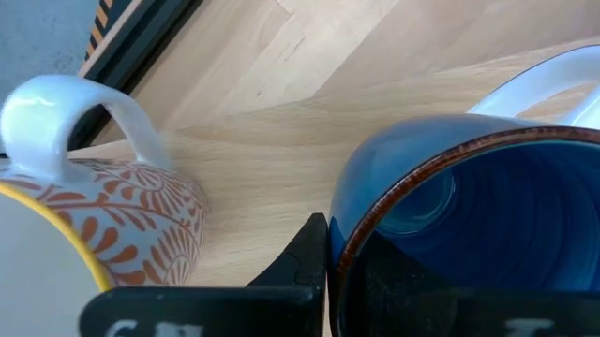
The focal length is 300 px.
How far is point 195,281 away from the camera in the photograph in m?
0.188

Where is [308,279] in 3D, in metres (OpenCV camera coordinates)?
(0.001, 0.022, 0.061)

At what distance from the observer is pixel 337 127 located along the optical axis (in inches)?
7.09

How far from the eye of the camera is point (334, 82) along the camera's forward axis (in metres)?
0.216

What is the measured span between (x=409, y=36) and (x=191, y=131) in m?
0.161

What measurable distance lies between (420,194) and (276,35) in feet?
0.480

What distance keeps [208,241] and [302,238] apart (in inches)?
4.74

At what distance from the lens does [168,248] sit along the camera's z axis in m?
0.124

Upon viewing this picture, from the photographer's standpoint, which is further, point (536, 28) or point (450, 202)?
point (536, 28)

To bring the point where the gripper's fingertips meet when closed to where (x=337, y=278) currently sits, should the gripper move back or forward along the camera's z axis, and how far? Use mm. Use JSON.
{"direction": "back", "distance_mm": 35}

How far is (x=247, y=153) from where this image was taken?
178 mm

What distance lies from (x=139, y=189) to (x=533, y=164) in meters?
0.160

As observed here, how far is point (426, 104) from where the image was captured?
0.180 metres

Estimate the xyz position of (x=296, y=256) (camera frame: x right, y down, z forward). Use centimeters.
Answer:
(-0.1, 2.0, 7.2)

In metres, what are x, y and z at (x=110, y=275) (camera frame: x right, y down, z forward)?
(-0.058, 0.031, 0.091)

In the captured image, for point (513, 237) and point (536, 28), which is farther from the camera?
point (536, 28)

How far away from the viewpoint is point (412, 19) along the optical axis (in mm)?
211

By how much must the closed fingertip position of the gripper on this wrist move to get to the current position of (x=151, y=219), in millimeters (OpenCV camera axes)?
(-71, 0, 11)

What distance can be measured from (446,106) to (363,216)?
14.0 centimetres

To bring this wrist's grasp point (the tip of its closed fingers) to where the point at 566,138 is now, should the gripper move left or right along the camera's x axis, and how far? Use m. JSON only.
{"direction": "right", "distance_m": 0.048}

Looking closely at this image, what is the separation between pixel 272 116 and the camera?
0.176m

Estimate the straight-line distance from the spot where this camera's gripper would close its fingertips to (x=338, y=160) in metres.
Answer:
0.077

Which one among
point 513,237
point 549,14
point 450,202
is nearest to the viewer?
point 513,237

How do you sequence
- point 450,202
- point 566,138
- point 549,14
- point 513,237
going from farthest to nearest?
point 549,14
point 450,202
point 513,237
point 566,138

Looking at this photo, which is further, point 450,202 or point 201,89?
point 201,89

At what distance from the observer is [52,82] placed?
3.86 inches

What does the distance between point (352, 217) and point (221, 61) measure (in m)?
0.182
